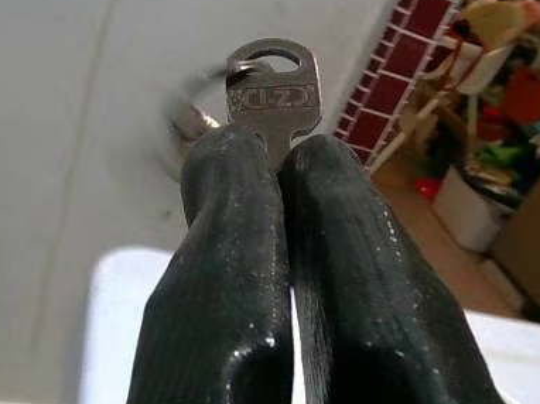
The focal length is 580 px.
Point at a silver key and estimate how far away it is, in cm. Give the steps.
Position in the image: (277, 103)
Edges: (227, 107), (320, 99)
Apparent size = √((320 - 227)² + (107 - 99)²) = 93 px
Real size ≈ 1.8 cm
Depth = focal length × real size / apparent size = 580 × 1.8 / 93 = 11.2 cm
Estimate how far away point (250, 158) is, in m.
0.086
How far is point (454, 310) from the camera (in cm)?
6.4
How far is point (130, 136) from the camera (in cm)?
67.7
